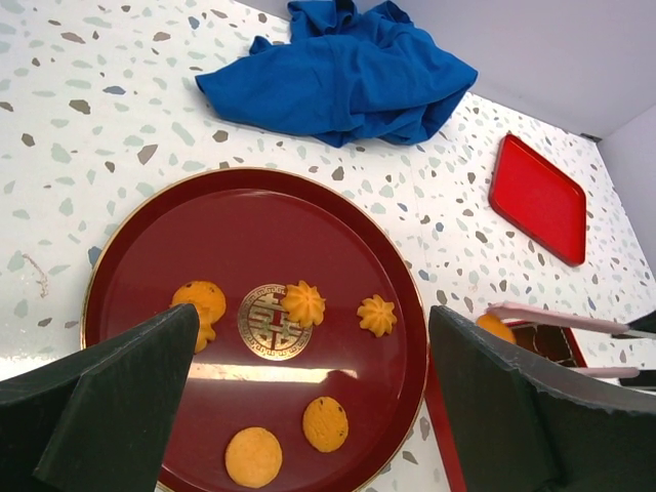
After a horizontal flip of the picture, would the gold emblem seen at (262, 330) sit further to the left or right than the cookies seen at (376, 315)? right
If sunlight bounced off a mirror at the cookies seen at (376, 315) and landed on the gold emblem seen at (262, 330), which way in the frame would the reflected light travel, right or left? left
